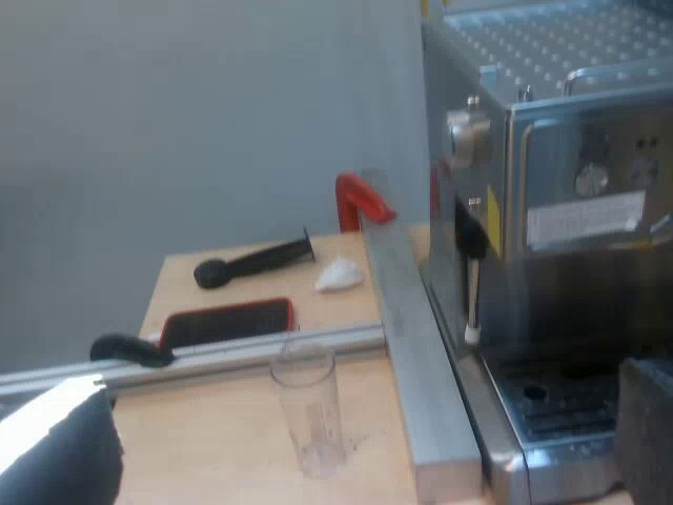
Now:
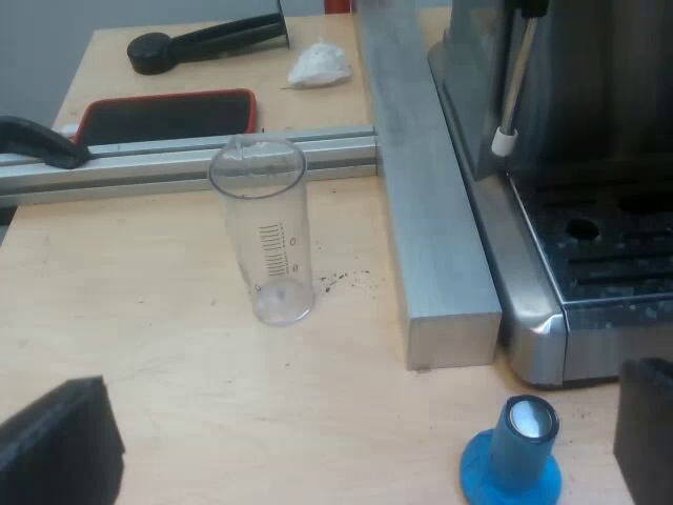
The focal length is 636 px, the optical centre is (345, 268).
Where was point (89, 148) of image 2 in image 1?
[173, 351]
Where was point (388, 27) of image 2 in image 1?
[388, 246]
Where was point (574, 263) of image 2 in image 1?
[530, 418]
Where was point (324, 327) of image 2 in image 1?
[354, 478]
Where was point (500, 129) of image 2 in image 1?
[468, 325]
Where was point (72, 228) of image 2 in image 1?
[160, 413]
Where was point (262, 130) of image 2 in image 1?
[298, 327]
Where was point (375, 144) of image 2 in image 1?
[384, 334]
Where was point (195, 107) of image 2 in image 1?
[247, 313]
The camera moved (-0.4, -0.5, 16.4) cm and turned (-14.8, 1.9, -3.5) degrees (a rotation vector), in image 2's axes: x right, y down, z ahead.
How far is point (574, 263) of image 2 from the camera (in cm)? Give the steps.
Same point in image 1: (530, 418)
Lens distortion: small
Corrected for the turn = (530, 418) rotated by (14.8, -1.9, 3.5) degrees = (498, 260)
Shift in x = 498 - 574 = -76 px
Pixels from centre = 498 - 345 = 153 px
Depth = (focal length × move right - pixels from centre × move ahead) / shift = (636 × (-0.4) - 153 × 16.4) / (-76) = (-254.4 - 2509.2) / (-76) = -2763.6 / (-76) = 36.4 cm
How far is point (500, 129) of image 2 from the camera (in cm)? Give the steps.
Same point in image 1: (468, 325)
Lens distortion: small
Corrected for the turn = (468, 325) rotated by (14.8, -1.9, 3.5) degrees = (448, 167)
Shift in x = 448 - 500 = -52 px
Pixels from centre = 448 - 345 = 103 px
Depth = (focal length × move right - pixels from centre × move ahead) / shift = (636 × (-0.4) - 103 × 16.4) / (-52) = (-254.4 - 1689.2) / (-52) = -1943.6 / (-52) = 37.4 cm
